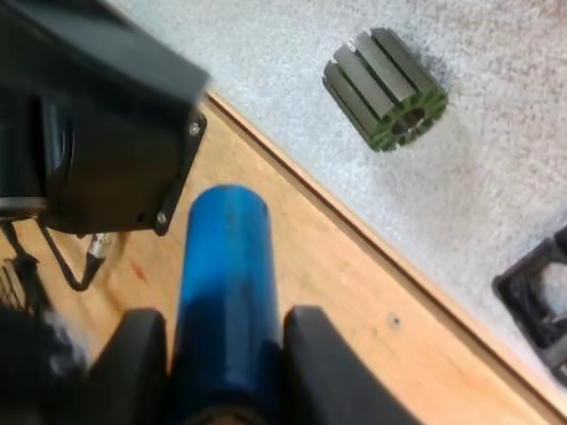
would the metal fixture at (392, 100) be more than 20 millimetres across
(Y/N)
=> Y.
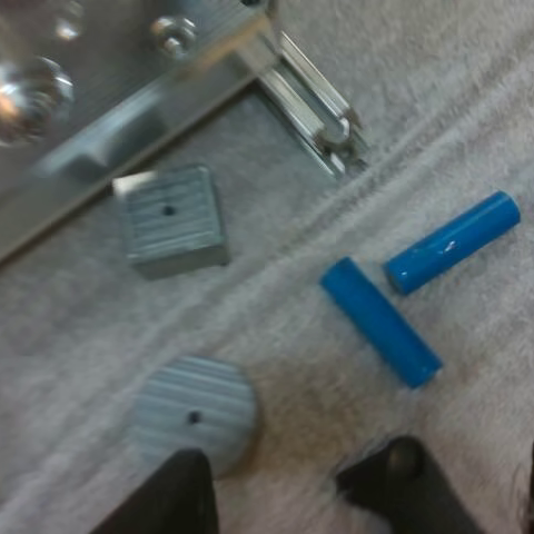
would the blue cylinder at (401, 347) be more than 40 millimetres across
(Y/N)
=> N.
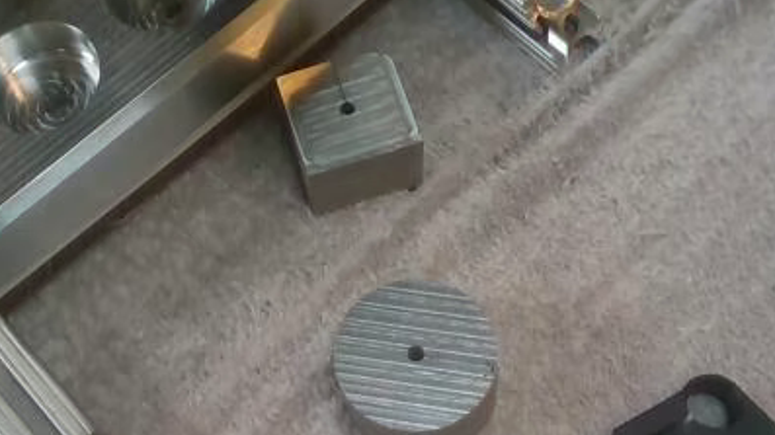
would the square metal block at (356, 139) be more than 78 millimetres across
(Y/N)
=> N.
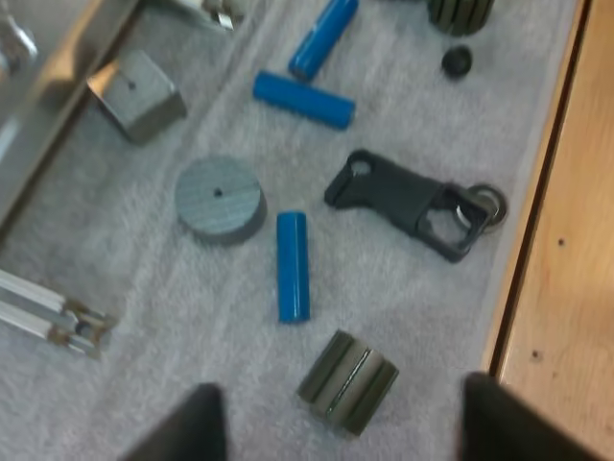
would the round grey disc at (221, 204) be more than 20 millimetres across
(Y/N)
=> Y.
